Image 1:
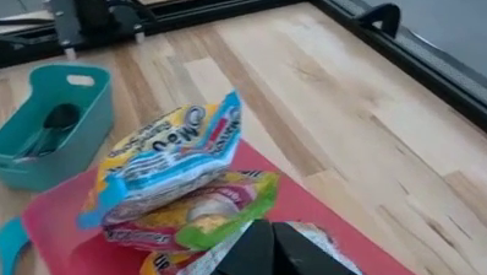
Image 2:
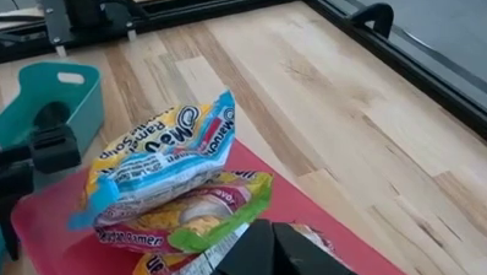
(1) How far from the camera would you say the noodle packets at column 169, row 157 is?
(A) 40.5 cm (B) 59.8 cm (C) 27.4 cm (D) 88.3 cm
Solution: (C) 27.4 cm
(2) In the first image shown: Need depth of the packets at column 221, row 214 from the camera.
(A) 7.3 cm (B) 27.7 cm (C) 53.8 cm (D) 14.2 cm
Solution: (B) 27.7 cm
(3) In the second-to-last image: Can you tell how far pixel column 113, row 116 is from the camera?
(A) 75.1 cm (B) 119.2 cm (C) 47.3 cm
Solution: (C) 47.3 cm
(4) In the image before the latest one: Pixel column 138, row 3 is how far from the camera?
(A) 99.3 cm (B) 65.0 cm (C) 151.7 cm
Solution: (B) 65.0 cm
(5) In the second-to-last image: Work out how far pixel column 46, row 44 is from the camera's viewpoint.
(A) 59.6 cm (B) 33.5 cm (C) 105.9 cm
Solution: (A) 59.6 cm
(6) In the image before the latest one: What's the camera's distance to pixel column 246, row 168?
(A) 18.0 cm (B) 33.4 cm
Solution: (B) 33.4 cm
